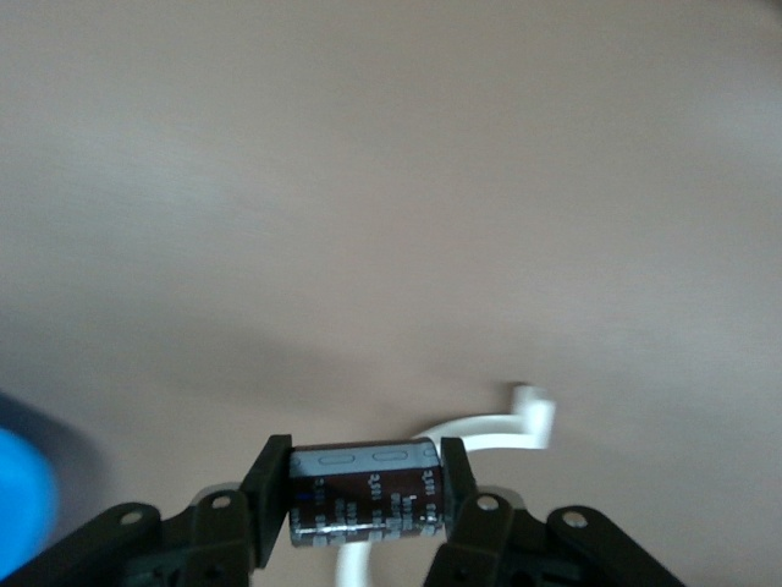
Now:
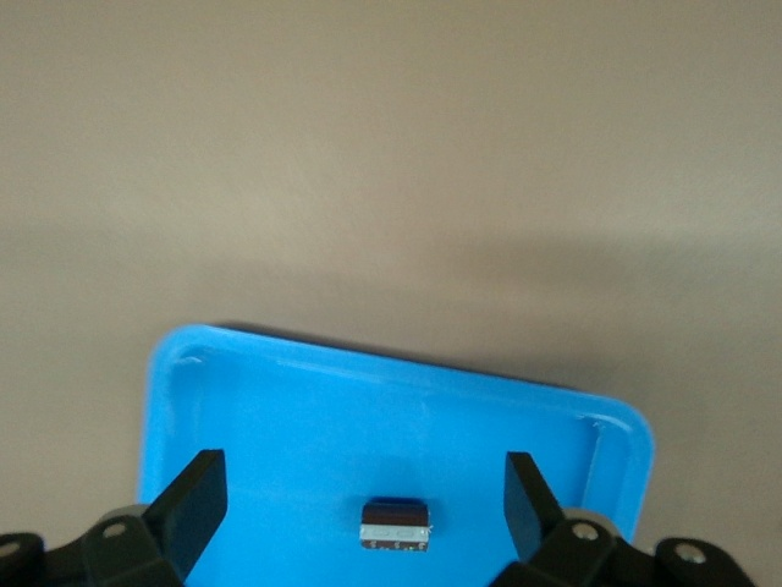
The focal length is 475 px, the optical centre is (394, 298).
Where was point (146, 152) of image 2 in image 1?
out of view
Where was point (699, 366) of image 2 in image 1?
[172, 436]
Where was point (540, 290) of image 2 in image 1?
[9, 290]
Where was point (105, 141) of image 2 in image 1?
out of view
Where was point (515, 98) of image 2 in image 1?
[30, 60]
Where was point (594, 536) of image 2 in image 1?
on the gripper
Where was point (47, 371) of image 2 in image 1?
out of view
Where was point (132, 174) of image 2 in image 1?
out of view
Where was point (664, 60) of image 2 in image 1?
[204, 70]
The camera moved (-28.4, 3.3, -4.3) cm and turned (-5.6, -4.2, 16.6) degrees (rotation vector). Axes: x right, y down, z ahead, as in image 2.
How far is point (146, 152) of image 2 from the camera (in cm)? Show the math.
Match in image 1: out of view, so can't triangulate
Estimated depth ≈ 31.6 cm
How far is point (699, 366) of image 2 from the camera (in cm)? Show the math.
Match in image 1: (172, 436)
Lens distortion: small
With the camera's turn undone = (172, 436) rotated by (5.6, 4.2, -16.6) degrees = (257, 434)
Shift in x = 257 - 699 = -442 px
Pixels from centre = 257 - 394 = -137 px
Depth = (focal length · move right - pixels from centre · move ahead) / shift = (475 · (-28.4) - (-137) · (-4.3)) / (-442) = (-13490 - 589.1) / (-442) = -14079.1 / (-442) = 31.9 cm
